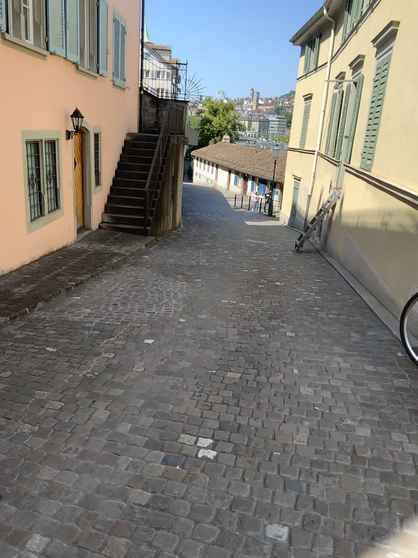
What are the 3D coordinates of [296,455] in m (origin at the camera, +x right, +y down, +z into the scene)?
(0.46, 0.95, 2.49)

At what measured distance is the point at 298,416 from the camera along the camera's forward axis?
114 inches

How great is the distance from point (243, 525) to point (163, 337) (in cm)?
227

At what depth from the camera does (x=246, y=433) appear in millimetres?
2676

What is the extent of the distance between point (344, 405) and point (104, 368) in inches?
67.8

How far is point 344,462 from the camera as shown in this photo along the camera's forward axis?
2.45m

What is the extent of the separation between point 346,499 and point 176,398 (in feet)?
4.08

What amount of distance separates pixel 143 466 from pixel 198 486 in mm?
308

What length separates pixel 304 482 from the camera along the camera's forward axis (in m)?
2.29

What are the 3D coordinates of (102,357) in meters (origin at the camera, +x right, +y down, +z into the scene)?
(-0.85, 0.63, 3.67)

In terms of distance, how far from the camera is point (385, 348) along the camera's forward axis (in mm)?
4020

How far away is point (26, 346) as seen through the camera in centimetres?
380

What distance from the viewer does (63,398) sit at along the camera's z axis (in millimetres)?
2975

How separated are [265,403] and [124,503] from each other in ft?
4.04

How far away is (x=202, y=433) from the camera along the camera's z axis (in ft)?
8.71

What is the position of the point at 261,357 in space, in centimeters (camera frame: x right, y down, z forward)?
(42, 65, 378)

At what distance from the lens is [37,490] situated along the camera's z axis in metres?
2.13
